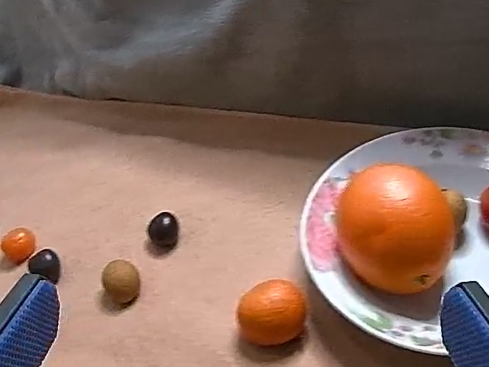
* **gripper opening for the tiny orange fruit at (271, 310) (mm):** 36
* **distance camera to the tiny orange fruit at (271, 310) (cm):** 23
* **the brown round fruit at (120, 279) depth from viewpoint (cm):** 28
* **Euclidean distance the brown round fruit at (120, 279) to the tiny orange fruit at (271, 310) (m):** 0.10
